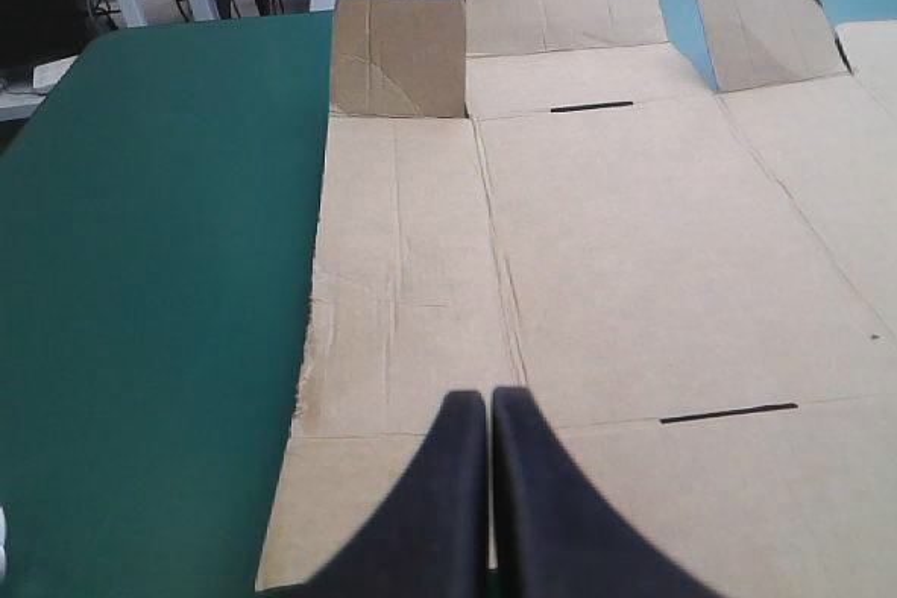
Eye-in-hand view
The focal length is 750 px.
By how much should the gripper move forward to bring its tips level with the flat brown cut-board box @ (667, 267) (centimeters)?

Along where the gripper points, the separation between its tips and the flat brown cut-board box @ (667, 267) is 25.0 centimeters.

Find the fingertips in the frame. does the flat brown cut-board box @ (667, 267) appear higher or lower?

The flat brown cut-board box @ (667, 267) is higher in the frame.

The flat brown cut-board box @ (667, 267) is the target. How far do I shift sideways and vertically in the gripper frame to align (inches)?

The alignment correction needed for the flat brown cut-board box @ (667, 267) in the tool frame is 3.8 inches to the right and 2.9 inches down.

